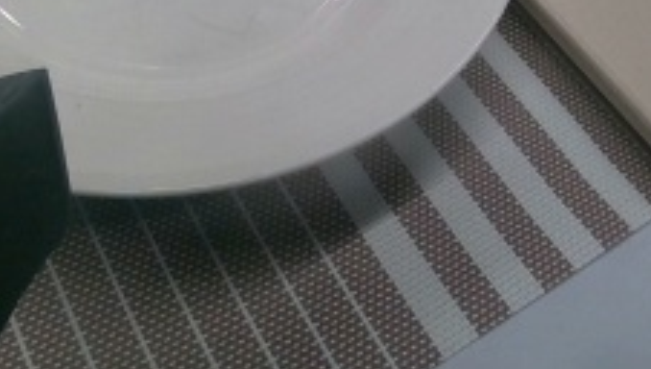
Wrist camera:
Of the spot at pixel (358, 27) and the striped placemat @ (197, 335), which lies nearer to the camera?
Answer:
the striped placemat @ (197, 335)
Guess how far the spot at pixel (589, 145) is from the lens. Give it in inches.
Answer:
7.5 in
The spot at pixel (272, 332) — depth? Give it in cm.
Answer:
15.9 cm
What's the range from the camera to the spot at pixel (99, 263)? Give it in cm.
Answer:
16.3 cm
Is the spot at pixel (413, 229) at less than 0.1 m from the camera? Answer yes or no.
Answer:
no
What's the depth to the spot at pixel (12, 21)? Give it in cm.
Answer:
18.7 cm
